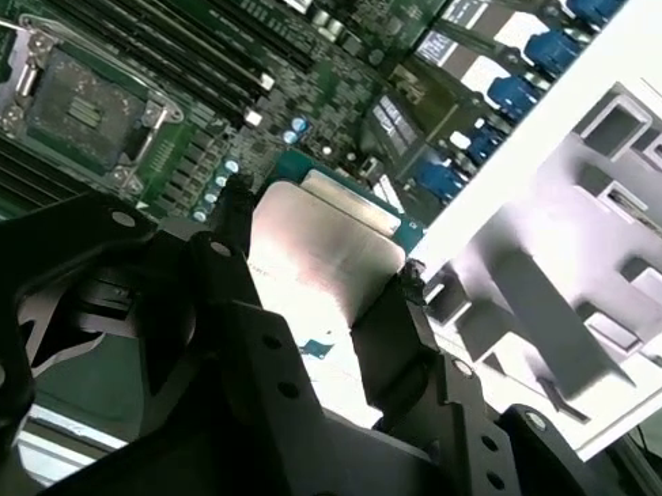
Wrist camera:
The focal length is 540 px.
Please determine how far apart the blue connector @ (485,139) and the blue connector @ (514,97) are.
Approx. 2.0 cm

